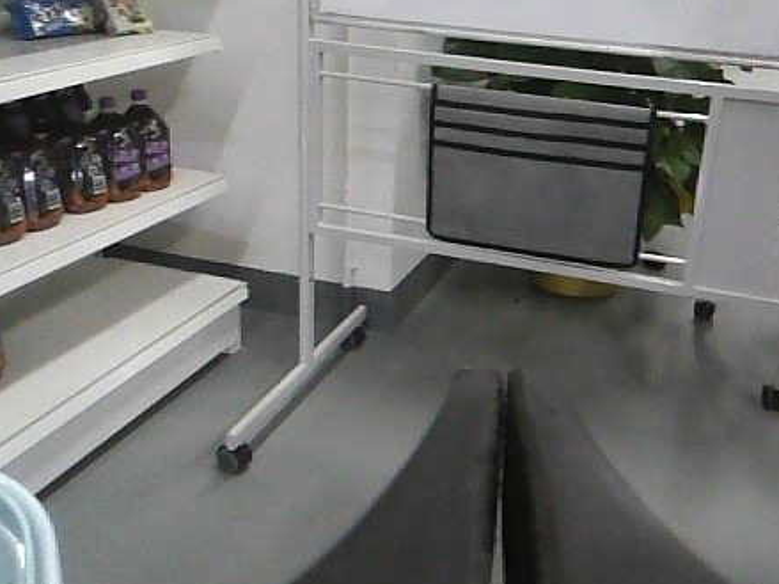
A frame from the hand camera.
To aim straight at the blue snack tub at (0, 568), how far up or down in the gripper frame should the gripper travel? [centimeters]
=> 19 cm down.
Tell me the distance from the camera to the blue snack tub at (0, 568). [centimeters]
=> About 35 cm.
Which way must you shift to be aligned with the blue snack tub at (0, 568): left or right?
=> Left.
